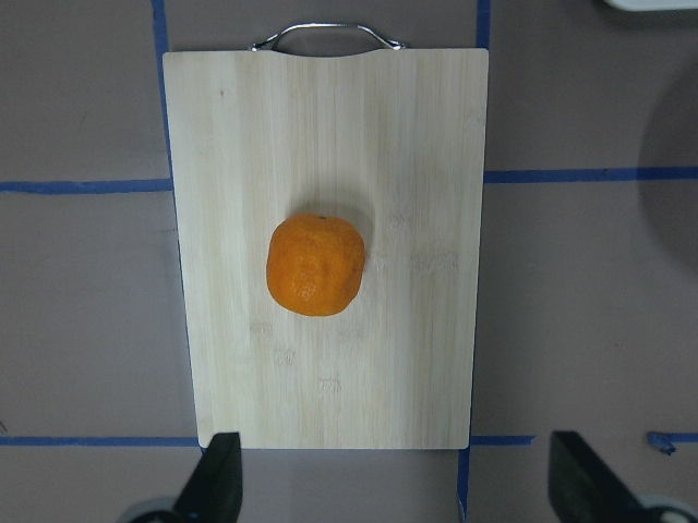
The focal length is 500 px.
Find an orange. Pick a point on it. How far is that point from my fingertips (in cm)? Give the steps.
Where the fingertips would meet: at (391, 444), depth ≈ 16.0 cm
Orange: at (317, 265), depth ≈ 34.3 cm
Forward = object depth - fingertip depth = 34.3 - 16.0 = 18.3 cm
Right of the fingertips ≈ -3.6 cm
Down from the fingertips ≈ -5.5 cm
Total distance = sqrt(forward^2 + right^2 + down^2) = sqrt(18.3^2 + (-3.6)^2 + (-5.5)^2) = 19.4 cm
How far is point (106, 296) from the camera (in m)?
0.429
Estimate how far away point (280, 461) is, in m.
0.468
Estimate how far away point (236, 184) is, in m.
0.395
